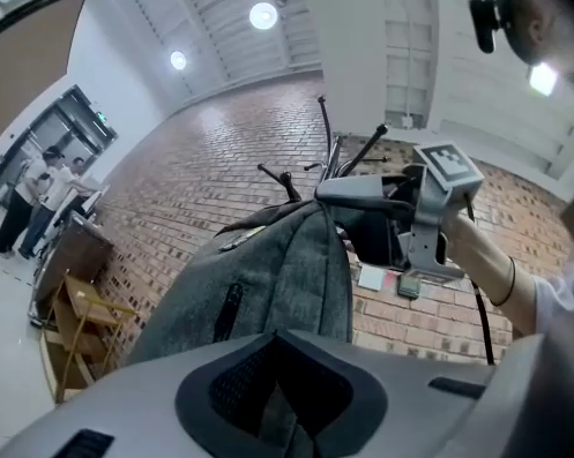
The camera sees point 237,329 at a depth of 5 inches.
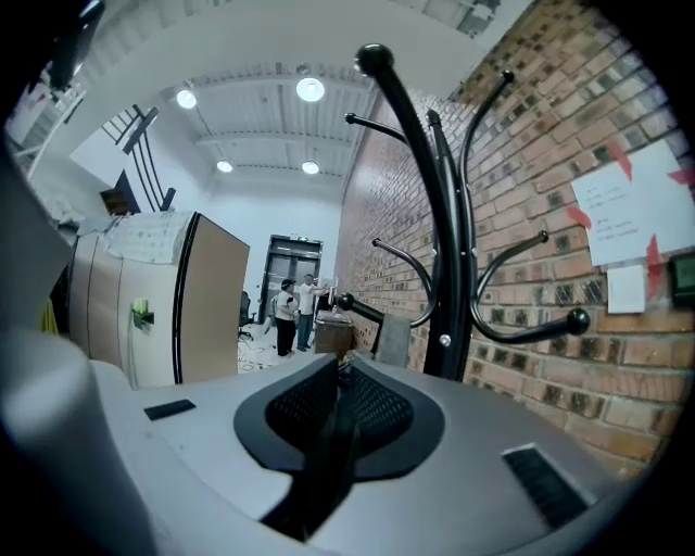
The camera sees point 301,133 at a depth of 145 inches.
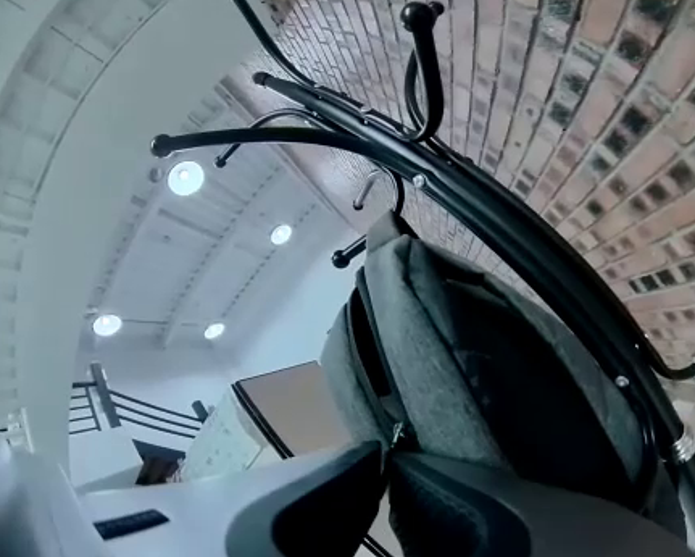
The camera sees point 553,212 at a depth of 22 inches.
